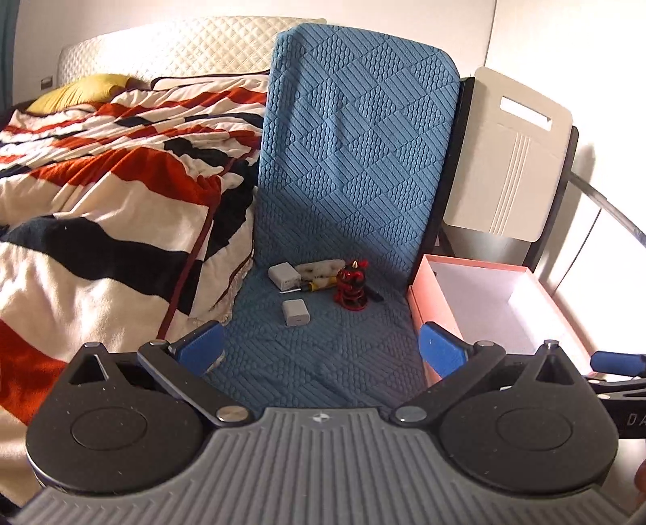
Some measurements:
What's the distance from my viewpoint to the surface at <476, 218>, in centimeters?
61.4 centimeters.

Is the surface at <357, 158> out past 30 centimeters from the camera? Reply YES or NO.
YES.

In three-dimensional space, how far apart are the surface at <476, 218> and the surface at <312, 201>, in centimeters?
36.6 centimeters.

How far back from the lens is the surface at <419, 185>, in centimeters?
58.3 centimeters.

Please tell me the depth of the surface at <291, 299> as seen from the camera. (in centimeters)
62.0 centimeters.

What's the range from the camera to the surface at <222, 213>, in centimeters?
54.2 centimeters.

